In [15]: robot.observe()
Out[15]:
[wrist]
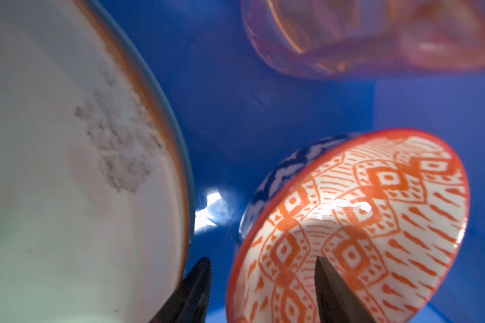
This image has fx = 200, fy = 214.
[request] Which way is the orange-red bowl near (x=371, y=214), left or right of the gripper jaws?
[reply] Right.
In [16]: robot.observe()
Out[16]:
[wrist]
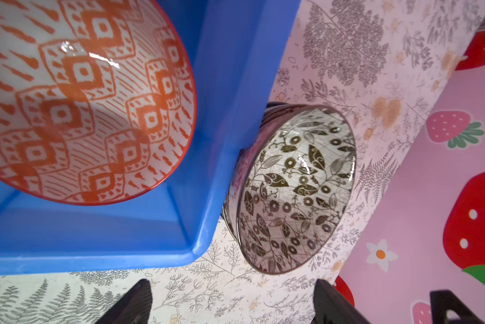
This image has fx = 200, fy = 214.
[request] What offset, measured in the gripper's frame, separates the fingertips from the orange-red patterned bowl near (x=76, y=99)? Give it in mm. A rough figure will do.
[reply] Left by 109 mm, up by 72 mm and forward by 87 mm.
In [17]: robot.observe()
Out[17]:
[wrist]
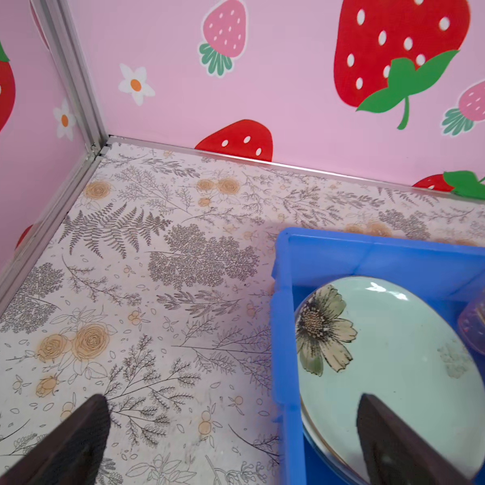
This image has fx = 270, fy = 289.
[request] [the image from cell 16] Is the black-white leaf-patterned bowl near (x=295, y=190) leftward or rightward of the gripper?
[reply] Right.
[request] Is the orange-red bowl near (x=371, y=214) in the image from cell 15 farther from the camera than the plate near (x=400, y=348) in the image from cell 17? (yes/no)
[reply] No.
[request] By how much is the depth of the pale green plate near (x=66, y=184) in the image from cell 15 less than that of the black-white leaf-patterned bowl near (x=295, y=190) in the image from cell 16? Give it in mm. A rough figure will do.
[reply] 126 mm.
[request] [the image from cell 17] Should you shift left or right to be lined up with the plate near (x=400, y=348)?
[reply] Right.
